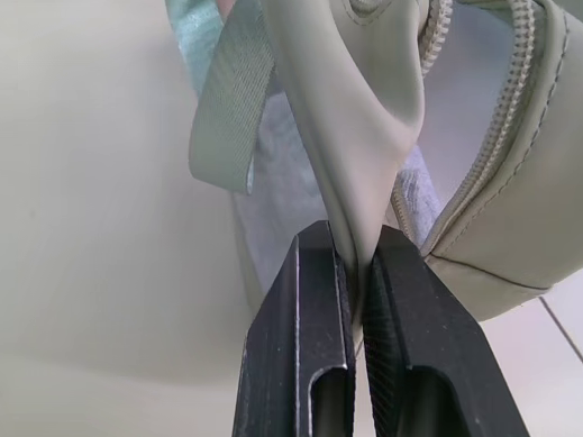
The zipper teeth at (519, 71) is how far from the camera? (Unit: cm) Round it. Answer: 8cm
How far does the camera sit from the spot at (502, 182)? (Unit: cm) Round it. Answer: 8cm
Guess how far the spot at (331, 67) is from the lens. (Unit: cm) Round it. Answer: 7cm
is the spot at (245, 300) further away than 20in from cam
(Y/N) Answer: N
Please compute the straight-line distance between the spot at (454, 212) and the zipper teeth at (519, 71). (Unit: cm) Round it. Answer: 3cm
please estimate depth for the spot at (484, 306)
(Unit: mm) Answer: 106mm
